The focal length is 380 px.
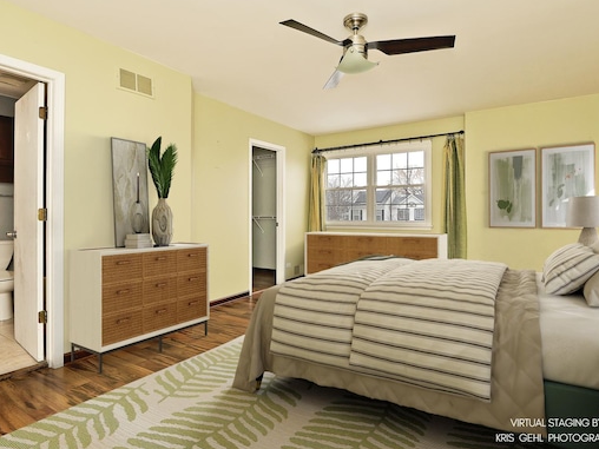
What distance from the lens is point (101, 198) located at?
3.05 meters

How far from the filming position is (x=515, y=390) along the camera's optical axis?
159cm

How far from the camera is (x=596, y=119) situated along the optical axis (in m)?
4.26

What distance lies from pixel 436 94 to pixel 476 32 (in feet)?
4.76

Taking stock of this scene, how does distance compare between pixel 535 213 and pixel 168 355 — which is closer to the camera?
pixel 168 355

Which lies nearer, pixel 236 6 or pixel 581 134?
pixel 236 6

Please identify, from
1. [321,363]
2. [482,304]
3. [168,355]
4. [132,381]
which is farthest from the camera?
[168,355]

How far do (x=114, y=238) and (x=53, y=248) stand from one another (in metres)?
0.47

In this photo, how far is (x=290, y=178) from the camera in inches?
236

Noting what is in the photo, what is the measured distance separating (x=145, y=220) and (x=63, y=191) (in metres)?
0.69

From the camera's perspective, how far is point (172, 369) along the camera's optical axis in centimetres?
266

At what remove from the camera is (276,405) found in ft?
7.07

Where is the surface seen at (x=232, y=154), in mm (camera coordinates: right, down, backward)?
(-856, -897, -4820)

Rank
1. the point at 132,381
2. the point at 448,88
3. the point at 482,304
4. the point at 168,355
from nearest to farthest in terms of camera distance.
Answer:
the point at 482,304
the point at 132,381
the point at 168,355
the point at 448,88

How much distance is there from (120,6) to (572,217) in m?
3.87

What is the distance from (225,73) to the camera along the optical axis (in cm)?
369

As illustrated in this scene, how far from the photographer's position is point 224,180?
4707mm

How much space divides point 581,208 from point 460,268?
4.78ft

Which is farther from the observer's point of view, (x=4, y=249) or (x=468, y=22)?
(x=4, y=249)

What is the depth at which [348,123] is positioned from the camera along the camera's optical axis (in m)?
5.59

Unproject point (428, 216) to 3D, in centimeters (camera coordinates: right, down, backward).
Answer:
(188, -12, -544)

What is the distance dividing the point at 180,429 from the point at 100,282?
122cm

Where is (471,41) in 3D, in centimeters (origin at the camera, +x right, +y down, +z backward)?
(138, -147, -299)
